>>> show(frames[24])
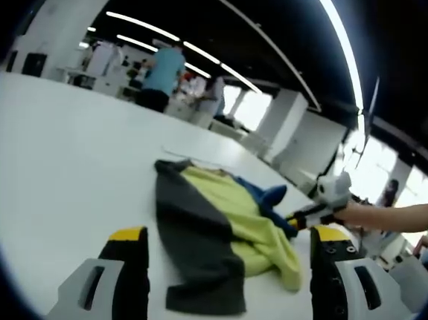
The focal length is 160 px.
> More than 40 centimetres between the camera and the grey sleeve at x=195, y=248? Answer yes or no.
no
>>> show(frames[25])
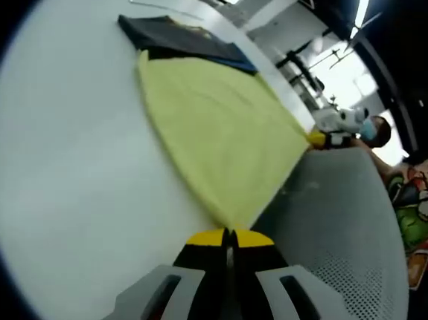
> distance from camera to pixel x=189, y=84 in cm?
18.7 centimetres
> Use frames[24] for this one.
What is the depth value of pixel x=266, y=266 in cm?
18.1 centimetres
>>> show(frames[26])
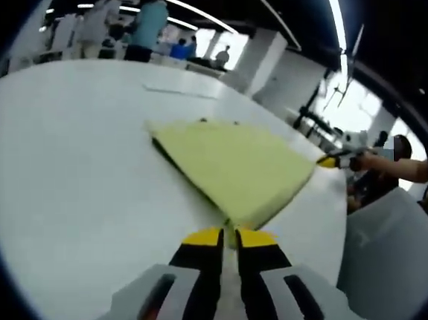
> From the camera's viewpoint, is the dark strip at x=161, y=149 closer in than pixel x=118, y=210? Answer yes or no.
no
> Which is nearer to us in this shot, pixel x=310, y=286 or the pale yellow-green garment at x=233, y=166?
pixel x=310, y=286
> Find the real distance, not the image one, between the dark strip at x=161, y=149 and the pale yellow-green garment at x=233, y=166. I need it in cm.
10.4 centimetres
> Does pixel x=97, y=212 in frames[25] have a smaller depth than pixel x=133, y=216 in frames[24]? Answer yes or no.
yes
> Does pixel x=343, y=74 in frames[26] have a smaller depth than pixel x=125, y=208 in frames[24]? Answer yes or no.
no
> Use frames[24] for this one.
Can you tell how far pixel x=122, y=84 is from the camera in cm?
170.3 centimetres
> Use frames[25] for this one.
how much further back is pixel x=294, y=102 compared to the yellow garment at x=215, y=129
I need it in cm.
36.6 centimetres
